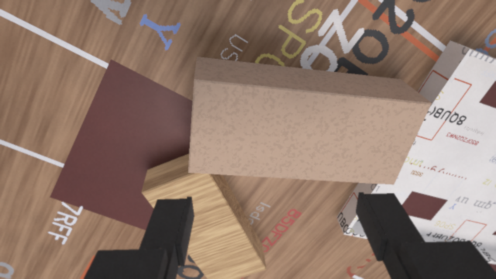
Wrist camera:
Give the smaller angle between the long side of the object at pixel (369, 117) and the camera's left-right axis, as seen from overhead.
8 degrees
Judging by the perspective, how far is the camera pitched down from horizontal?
58 degrees
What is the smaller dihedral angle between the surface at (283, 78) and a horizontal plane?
90 degrees
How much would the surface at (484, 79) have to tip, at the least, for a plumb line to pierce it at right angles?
0 degrees
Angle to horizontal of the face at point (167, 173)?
90 degrees
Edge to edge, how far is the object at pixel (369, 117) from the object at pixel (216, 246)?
0.4 cm
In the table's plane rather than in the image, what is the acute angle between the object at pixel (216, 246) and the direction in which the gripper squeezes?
70 degrees
